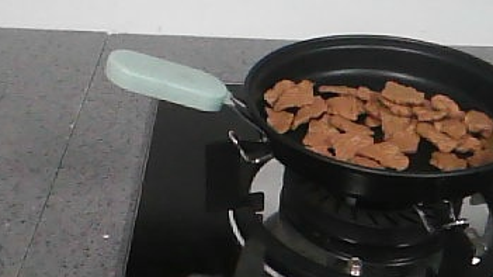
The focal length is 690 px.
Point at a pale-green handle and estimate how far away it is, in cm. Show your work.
Pixel: (142, 73)
Opposite edges: (107, 64), (228, 97)
Apparent span = √((228 - 107)² + (97 - 64)²) = 125 px
Physical span ≈ 6.4 cm
Depth = focal length × physical span / apparent span = 690 × 6.4 / 125 = 35.3 cm
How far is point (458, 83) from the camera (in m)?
0.45
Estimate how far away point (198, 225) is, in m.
0.43
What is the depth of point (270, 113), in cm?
41.3
